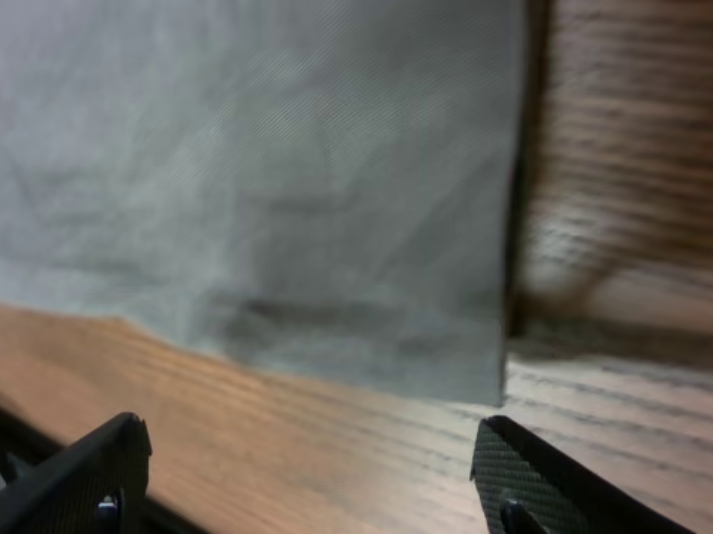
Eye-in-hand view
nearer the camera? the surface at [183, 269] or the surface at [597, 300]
surface at [597, 300]
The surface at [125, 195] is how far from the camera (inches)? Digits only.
5.3
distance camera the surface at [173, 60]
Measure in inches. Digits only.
4.1
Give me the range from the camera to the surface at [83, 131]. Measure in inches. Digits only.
5.0
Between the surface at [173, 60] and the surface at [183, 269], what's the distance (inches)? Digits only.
2.4
